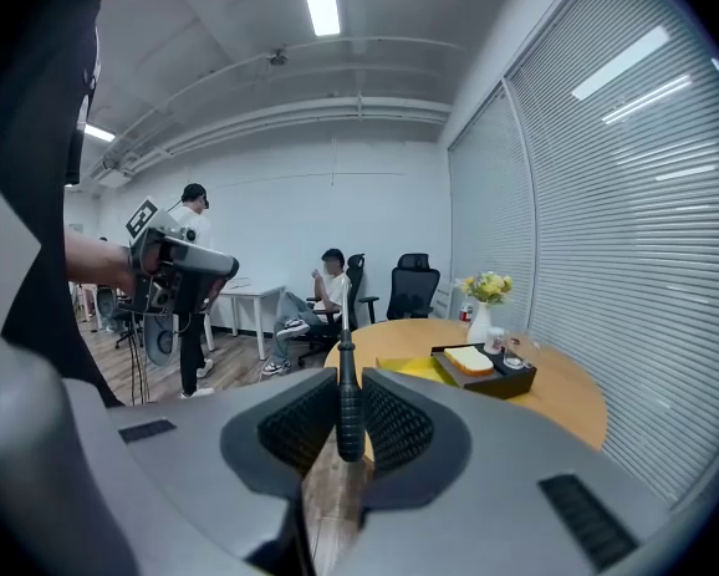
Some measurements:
pixel (276, 276) distance from lens (feet):
7
pixel (438, 205) z distance from camera (feet):
7
distance camera to pixel (248, 329) (feet):
8
proximity winner the screwdriver located at (346, 402) vs pixel (202, 182):
screwdriver located at (346, 402)
pixel (276, 276) → the screwdriver located at (346, 402) length (feet):
8
